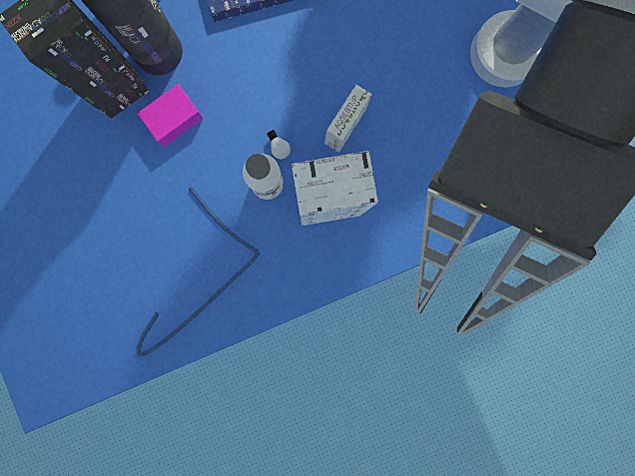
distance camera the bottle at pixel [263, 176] The bottle at pixel [263, 176] sits about 21.5 in away.
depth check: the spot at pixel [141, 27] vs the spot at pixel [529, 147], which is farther The spot at pixel [141, 27] is farther.
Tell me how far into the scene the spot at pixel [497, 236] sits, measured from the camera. It's about 54.2 in away.
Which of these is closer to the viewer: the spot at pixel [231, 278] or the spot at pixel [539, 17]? The spot at pixel [539, 17] is the nearer one.
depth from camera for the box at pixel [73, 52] 20.0 in or so.
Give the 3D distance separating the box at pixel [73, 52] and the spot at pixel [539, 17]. I get 22.0 in.
